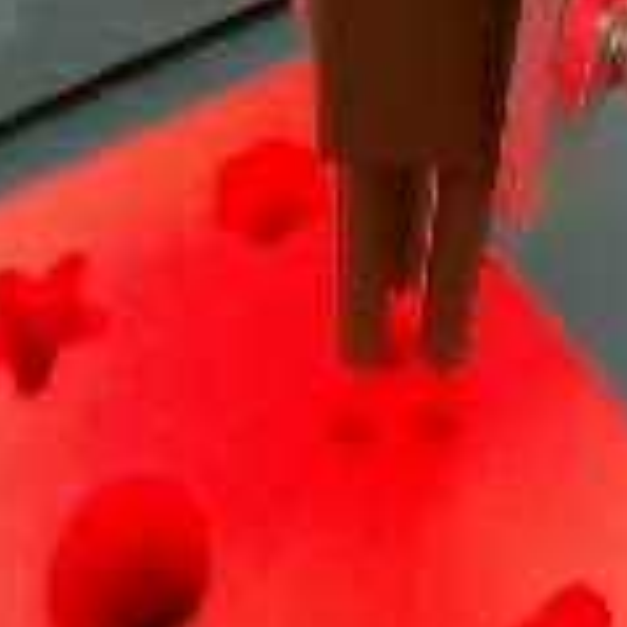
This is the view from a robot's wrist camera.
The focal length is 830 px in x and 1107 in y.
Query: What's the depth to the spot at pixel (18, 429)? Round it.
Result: 8 inches.
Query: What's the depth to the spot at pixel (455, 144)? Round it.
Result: 6 inches.
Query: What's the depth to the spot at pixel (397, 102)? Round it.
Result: 6 inches.
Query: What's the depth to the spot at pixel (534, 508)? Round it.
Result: 7 inches.
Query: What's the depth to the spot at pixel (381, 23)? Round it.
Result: 5 inches.
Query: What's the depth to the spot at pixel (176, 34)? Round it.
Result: 14 inches.
